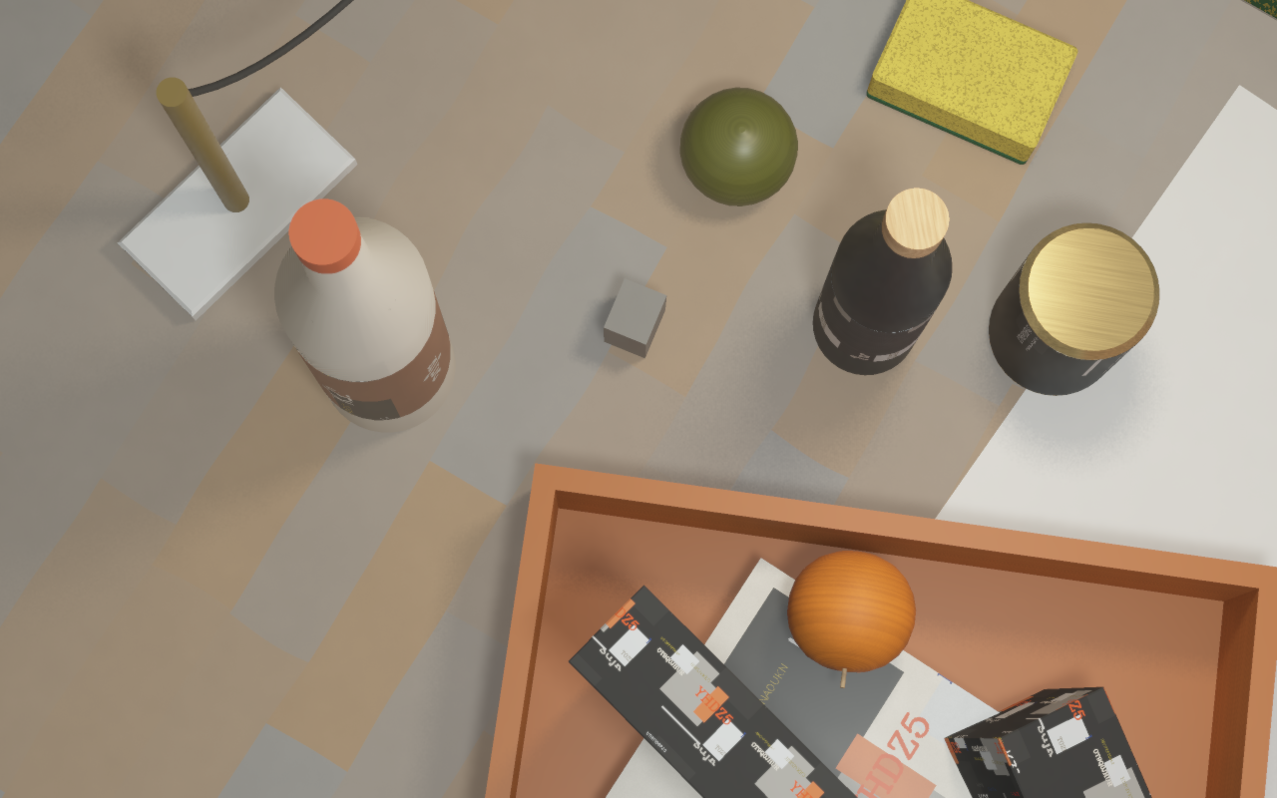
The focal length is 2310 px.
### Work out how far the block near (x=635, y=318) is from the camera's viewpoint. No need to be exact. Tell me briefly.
1.3 m, roughly.

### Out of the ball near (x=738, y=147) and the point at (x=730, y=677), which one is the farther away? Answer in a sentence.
The more distant is the ball near (x=738, y=147).

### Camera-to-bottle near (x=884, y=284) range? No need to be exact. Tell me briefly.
Roughly 1.2 m.

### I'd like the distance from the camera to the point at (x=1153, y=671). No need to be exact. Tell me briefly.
Approximately 1.3 m.

